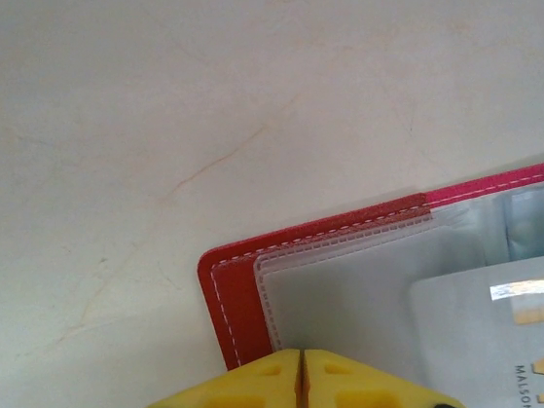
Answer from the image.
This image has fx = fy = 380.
How far is the red cover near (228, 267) from where the picture was taken? Answer in millimeters. Reply in plain English. Answer: Maybe 92mm.
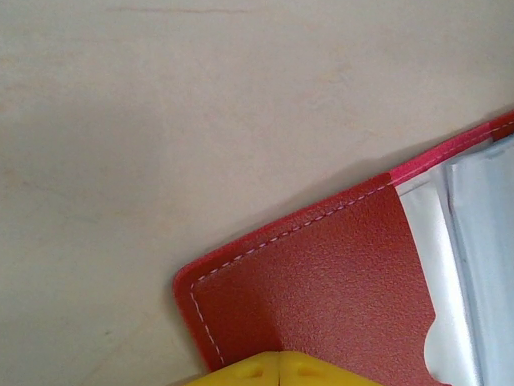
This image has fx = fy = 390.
How far is the red card holder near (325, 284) from where the picture was taken? Answer in millimeters. Reply in plain English. Answer: Maybe 94mm.
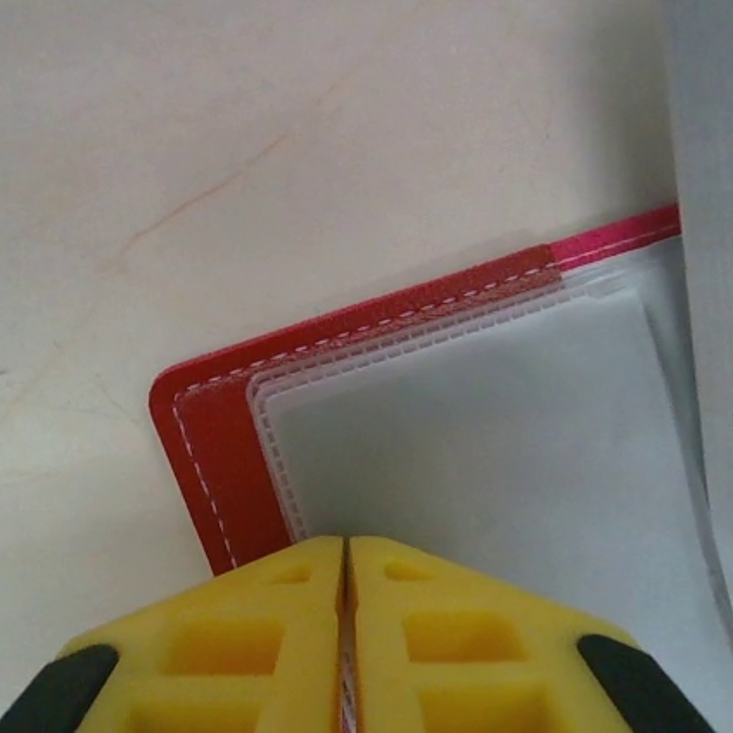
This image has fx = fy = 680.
How far is the red cover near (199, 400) from where the picture was taken? Answer in millimeters. Reply in plain English. Answer: Maybe 92mm.
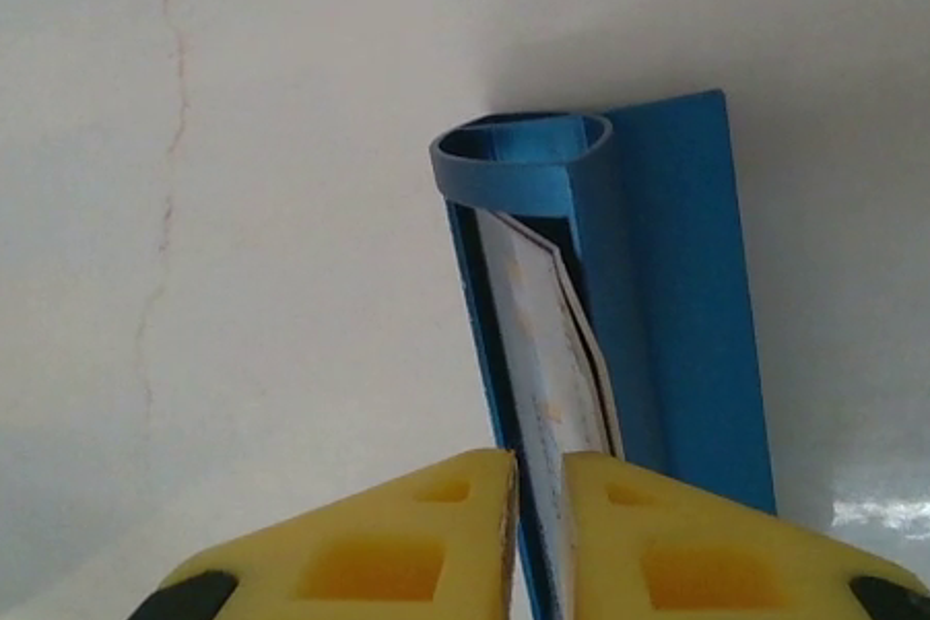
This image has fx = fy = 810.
How far is the blue case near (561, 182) from where the picture was taken? Answer in millimeters. Reply in plain English. Answer: Maybe 91mm.
